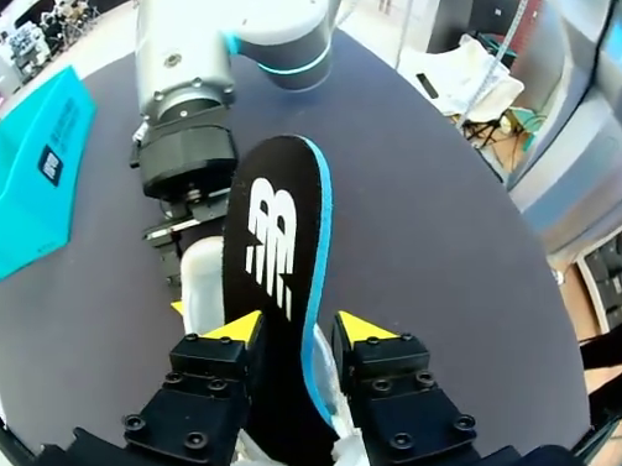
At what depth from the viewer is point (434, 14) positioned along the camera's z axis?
1.120m

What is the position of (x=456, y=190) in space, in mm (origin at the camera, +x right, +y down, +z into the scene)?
(201, -54, 316)

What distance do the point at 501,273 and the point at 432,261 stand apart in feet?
0.351

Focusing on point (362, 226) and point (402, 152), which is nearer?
point (362, 226)

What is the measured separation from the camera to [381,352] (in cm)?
7.8

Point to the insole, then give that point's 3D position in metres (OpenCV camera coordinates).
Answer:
(276, 246), at (-0.014, 0.006, 0.108)

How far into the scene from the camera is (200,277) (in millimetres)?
157

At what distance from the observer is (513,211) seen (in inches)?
12.01

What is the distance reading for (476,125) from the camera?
45.41 inches

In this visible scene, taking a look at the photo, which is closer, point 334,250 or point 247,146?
point 334,250

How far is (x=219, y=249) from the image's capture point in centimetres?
15.1

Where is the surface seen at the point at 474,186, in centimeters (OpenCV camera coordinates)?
(23.7, -6.3, 32.1)

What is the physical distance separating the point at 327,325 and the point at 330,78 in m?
0.408

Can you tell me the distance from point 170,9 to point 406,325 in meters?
0.393

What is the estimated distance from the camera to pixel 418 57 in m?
1.052

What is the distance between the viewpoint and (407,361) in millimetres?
73

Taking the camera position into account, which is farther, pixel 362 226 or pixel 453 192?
pixel 453 192

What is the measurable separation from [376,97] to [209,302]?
0.405 meters
